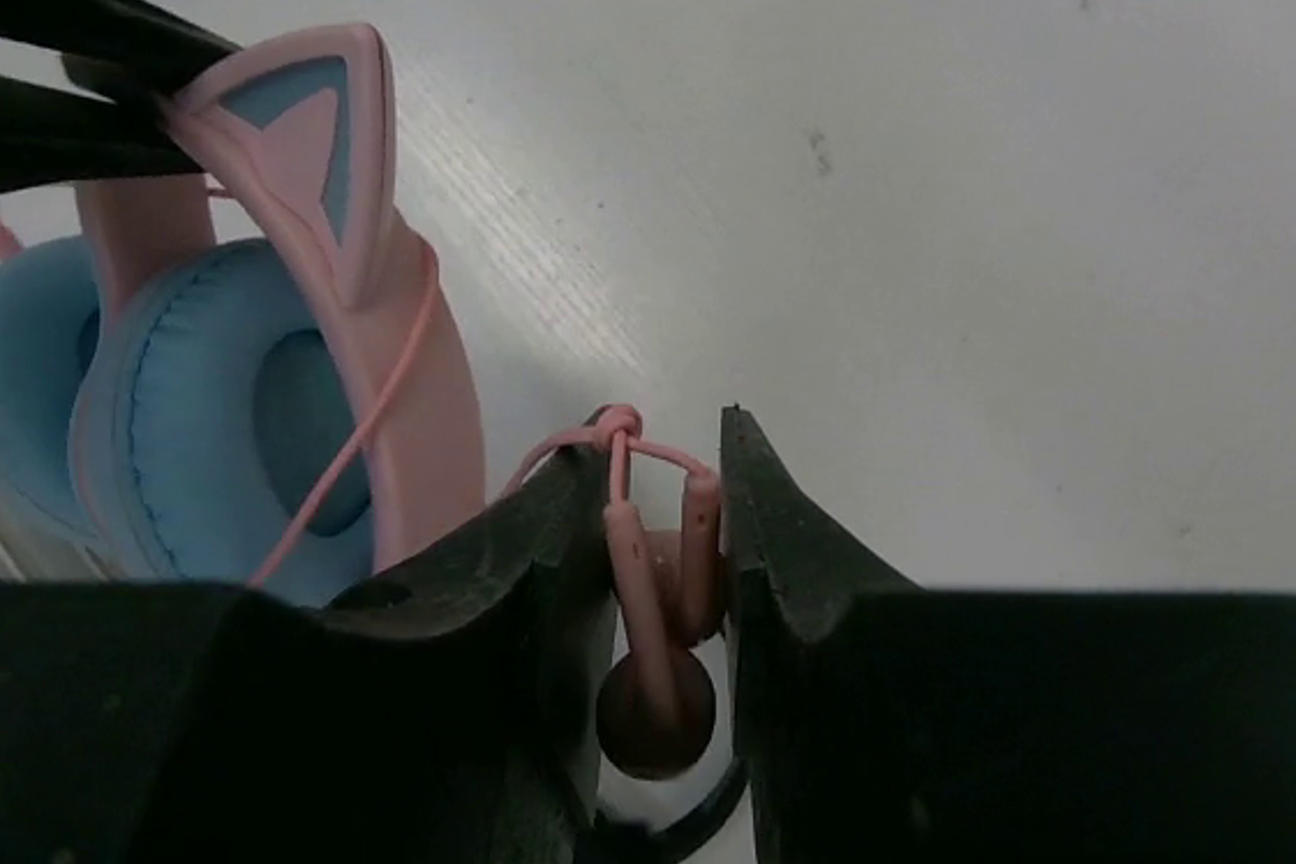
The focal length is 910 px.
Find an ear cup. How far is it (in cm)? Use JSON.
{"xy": [28, 329], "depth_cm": 22.7}
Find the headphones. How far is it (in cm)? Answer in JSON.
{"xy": [158, 382], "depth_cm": 18.3}
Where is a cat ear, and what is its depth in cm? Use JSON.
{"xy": [285, 121], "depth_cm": 16.6}
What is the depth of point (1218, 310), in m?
0.462
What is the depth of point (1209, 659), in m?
0.032
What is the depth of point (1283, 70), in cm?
48.3
